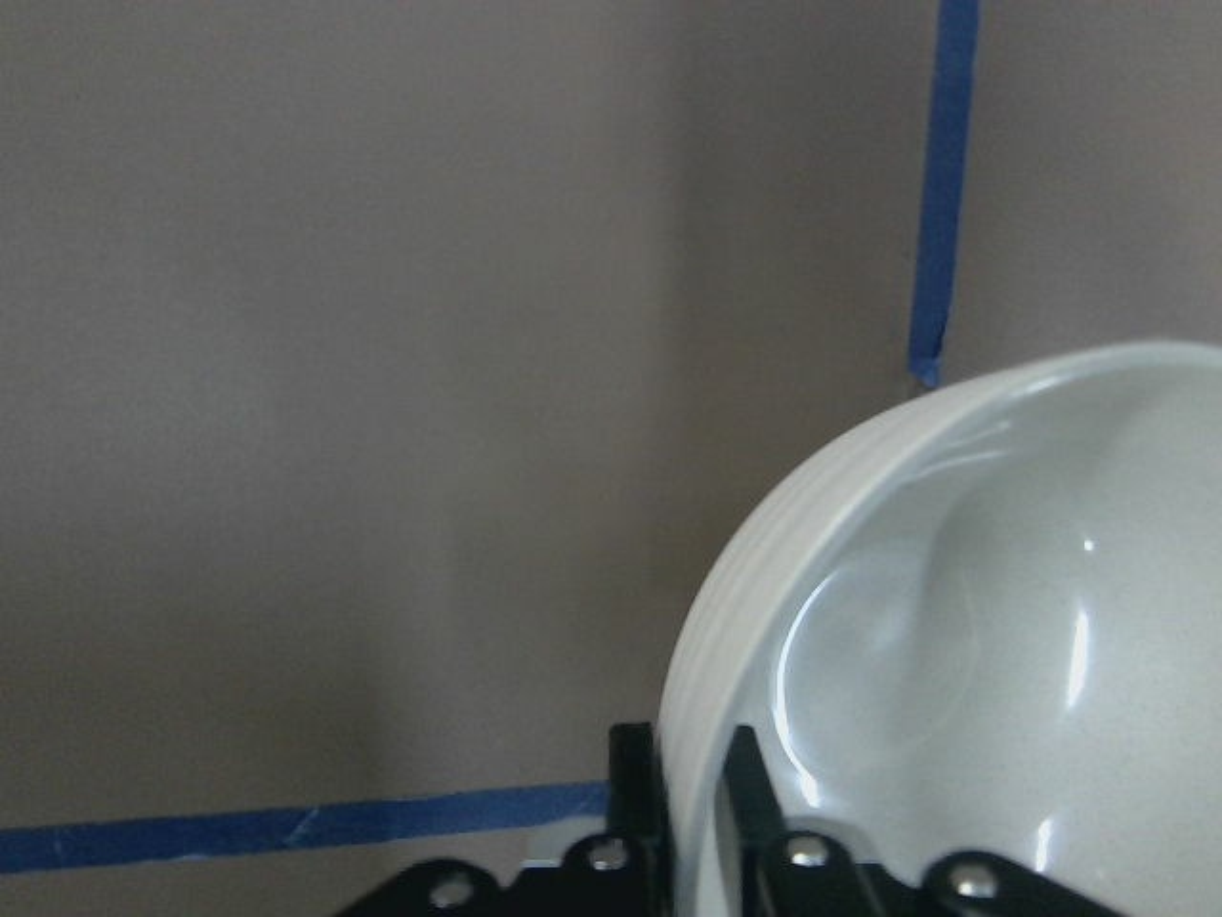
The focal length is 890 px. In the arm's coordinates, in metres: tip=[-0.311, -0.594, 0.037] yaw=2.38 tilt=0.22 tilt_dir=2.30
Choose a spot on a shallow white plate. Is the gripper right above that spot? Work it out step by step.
Shallow white plate: at (961, 625)
Going straight down, the gripper lands at: (629, 687)
Gap right in the picture ≈ 0.079 m
Gap up in the picture ≈ 0.010 m
Picture right, in the arm's axes = (cos(yaw), sin(yaw)) = (cos(2.38), sin(2.38)) = (-0.724, 0.690)
Picture up, in the arm's axes = (-sin(yaw), cos(yaw)) = (-0.690, -0.724)
Move = gap right × picture right + gap up × picture up = 0.079 × (-0.724, 0.690) + 0.010 × (-0.690, -0.724) = (-0.064, 0.047) m
Goal = tip + move = (-0.311, -0.594) + (-0.064, 0.047) = (-0.375, -0.547) m
Distance to move = √((-0.064)² + 0.047²) = 0.079 m
Lined up (within 0.02 m)? 0.079 ≥ 0.02, so no
